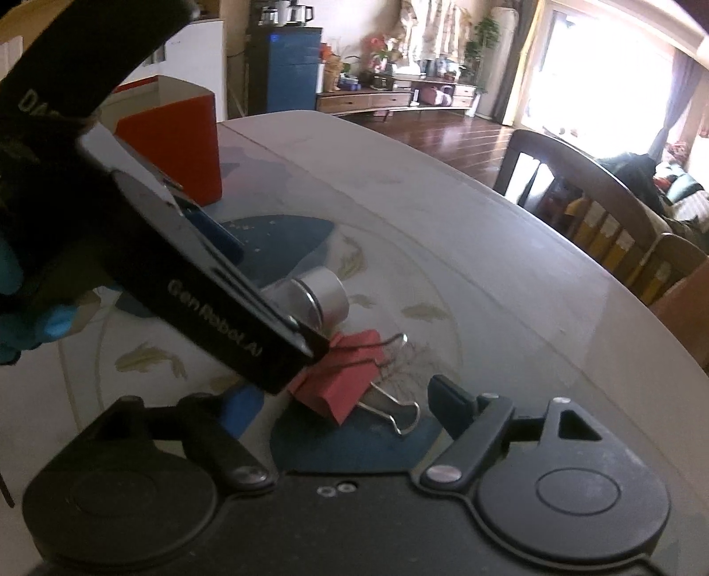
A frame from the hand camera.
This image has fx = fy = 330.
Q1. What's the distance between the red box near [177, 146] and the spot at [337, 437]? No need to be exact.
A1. 25 cm

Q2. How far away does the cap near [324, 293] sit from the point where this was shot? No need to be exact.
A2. 17 cm

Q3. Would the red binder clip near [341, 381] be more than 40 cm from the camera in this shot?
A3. no

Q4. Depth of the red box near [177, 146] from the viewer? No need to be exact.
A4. 22 cm

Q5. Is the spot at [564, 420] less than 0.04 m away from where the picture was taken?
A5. no

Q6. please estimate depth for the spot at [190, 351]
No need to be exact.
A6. 17 cm

